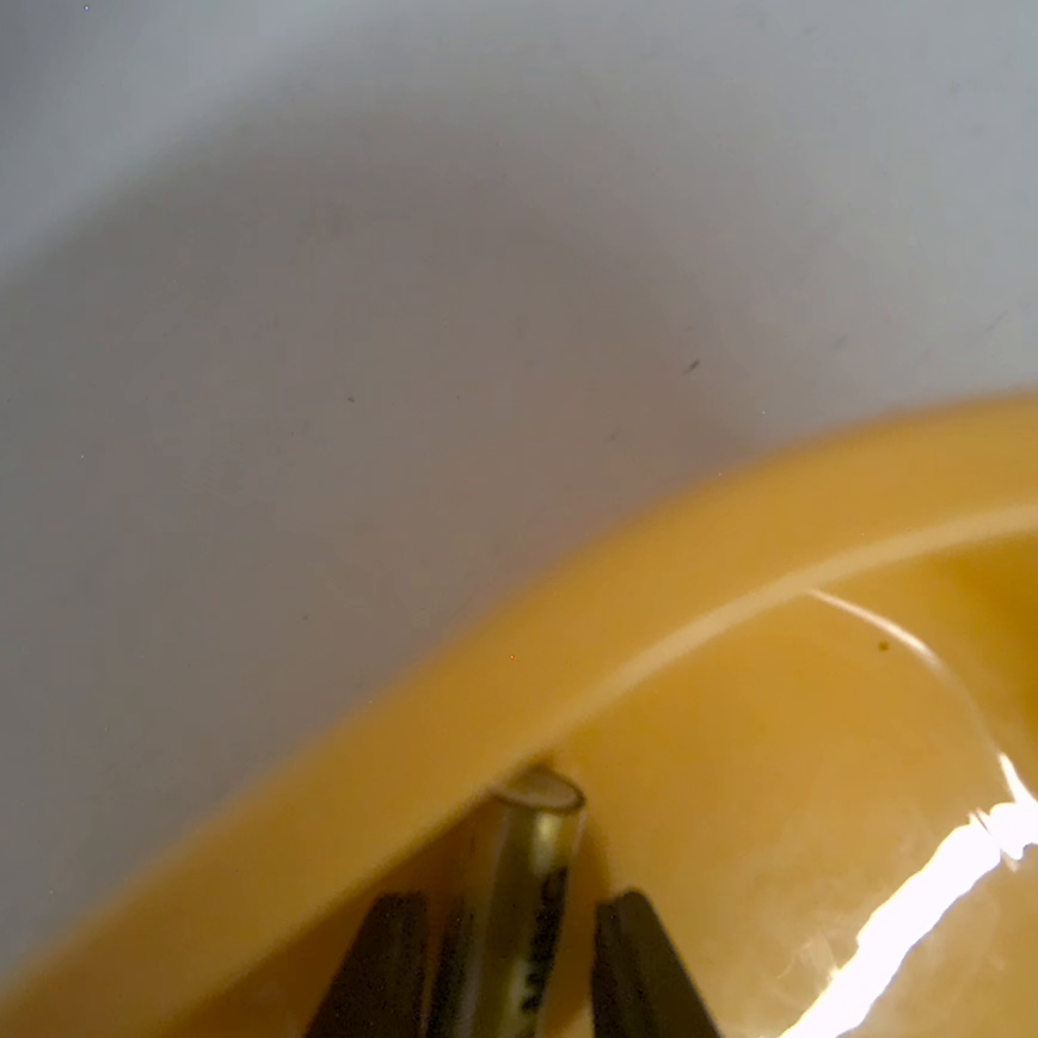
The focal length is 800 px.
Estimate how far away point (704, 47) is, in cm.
9.8
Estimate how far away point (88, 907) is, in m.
0.103
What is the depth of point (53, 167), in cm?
9.9
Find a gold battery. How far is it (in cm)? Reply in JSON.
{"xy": [497, 954], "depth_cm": 8.9}
